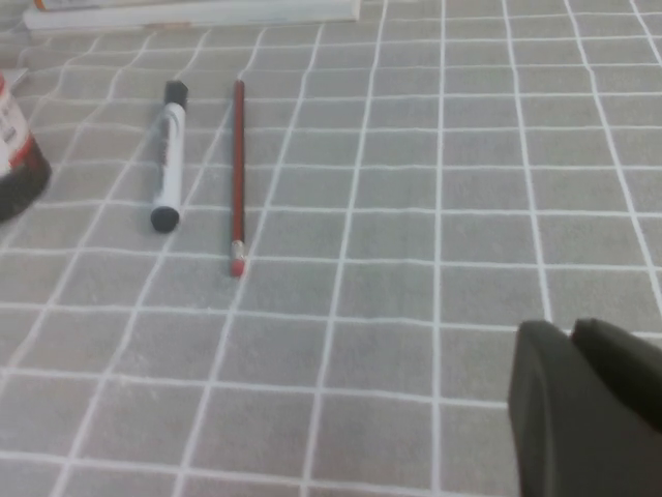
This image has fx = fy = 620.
In terms of distance to the camera, between point (338, 457) and point (103, 166) the larger belongs to point (103, 166).
In terms of distance to the camera, between point (494, 228) and point (167, 153) the larger belongs to point (167, 153).
In terms of distance to the camera, between point (541, 66) and point (231, 228) the larger belongs to point (541, 66).
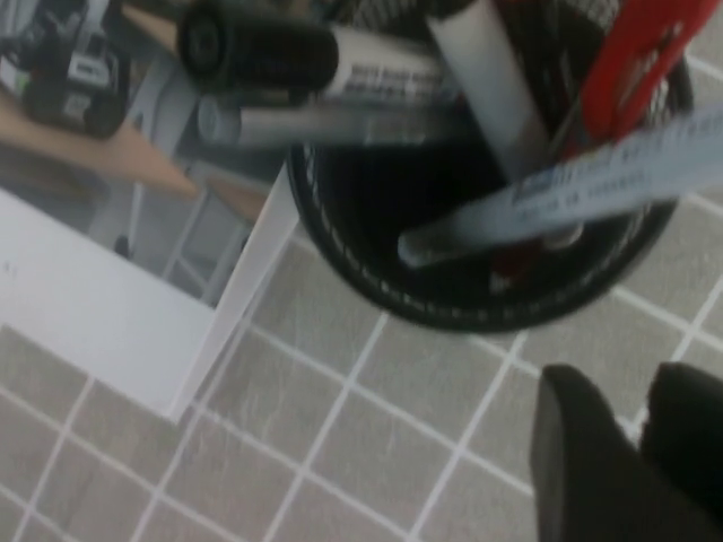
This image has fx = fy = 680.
In terms of distance to the camera, between point (708, 157) and point (524, 448) the larger belongs to point (524, 448).
In terms of distance to the camera, between point (28, 245) and point (556, 314) the larger belongs to point (28, 245).
